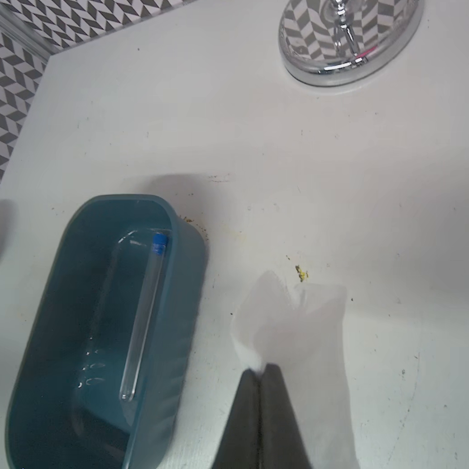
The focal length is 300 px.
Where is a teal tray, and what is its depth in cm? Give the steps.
Pixel: (50, 303)
Opposite edges: (34, 321), (189, 356)
Size in pixels = sqrt((189 - 34)^2 + (356 - 321)^2) = 159 px
Actual size ≈ 16.1 cm
Depth = focal length * actual size / size in pixels = 300 * 16.1 / 159 = 30.4 cm
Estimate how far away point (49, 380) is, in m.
0.304
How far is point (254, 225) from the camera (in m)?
0.298
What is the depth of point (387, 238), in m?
0.242
